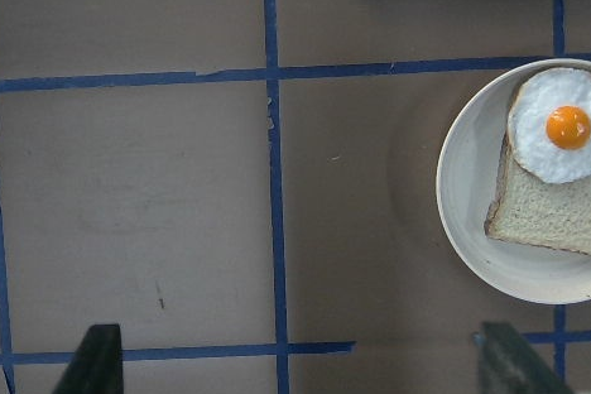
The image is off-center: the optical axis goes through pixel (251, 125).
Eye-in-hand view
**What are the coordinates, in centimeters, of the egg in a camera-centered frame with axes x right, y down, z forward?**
24.6, -0.5, 45.8

